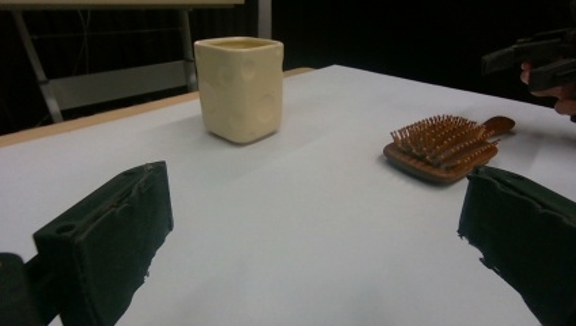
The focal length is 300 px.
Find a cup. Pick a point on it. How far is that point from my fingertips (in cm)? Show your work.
Where the fingertips would meet: at (313, 182), depth: about 11.4 cm
Cup: at (241, 87), depth: about 31.5 cm
Forward = object depth - fingertip depth = 31.5 - 11.4 = 20.1 cm
Right of the fingertips: about -6.0 cm
Down from the fingertips: about -8.8 cm
Distance = sqrt(forward^2 + right^2 + down^2) = sqrt(20.1^2 + (-6.0)^2 + (-8.8)^2) = 22.7 cm
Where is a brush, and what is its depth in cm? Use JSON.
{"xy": [440, 146], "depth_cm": 30.4}
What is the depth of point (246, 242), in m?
0.219
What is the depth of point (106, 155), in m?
0.323
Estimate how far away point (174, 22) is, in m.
1.862
